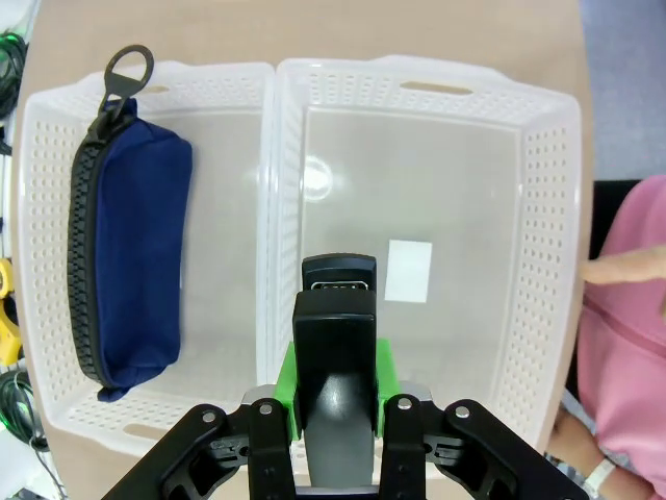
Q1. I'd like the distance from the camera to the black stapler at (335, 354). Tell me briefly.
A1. About 11.8 cm.

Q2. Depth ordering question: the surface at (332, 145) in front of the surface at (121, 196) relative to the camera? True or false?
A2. False.

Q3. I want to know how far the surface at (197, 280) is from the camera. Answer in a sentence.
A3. Its depth is about 30.6 cm.

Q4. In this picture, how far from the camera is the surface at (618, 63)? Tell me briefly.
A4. 111.5 cm, roughly.

